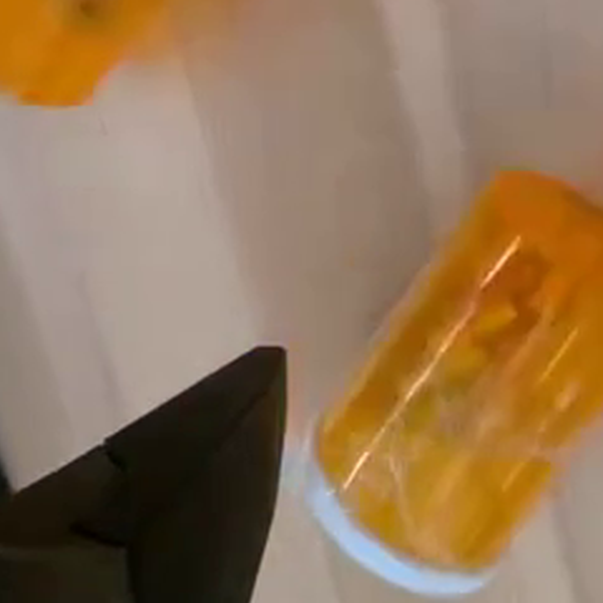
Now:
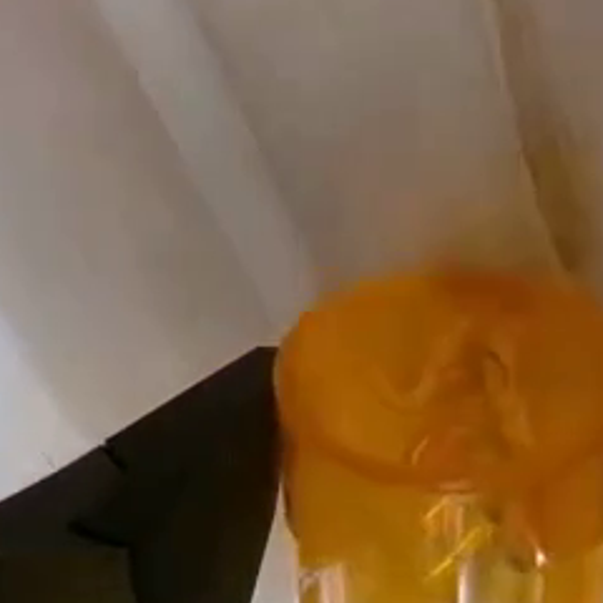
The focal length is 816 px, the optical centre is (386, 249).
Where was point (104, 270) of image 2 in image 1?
[327, 254]
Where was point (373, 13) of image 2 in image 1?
[549, 111]
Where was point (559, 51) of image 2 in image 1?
out of view
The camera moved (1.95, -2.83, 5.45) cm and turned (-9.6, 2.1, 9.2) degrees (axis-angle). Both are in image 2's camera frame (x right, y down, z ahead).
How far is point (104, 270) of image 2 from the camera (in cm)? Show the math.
In image 1: (327, 254)
Lens distortion: small
Corrected for the turn = (327, 254) rotated by (9.6, -2.1, -9.2) degrees = (286, 129)
Disparity in x = 286 - 104 = 182 px
Pixels from centre = 286 - 386 = -100 px
Depth = (focal length * move right - pixels from centre * move ahead) / disparity = (816 * 1.95 - (-100) * 5.45) / 182 = (1591.2 - (-545)) / 182 = 2136.2 / 182 = 11.7 cm
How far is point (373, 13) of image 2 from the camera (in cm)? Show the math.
In image 1: (549, 111)
Lens distortion: small
Corrected for the turn = (549, 111) rotated by (9.6, -2.1, -9.2) degrees = (489, -57)
Disparity in x = 489 - 373 = 116 px
Pixels from centre = 489 - 386 = 103 px
Depth = (focal length * move right - pixels from centre * move ahead) / disparity = (816 * 1.95 - 103 * 5.45) / 116 = (1591.2 - 561.35) / 116 = 1029.85 / 116 = 8.9 cm
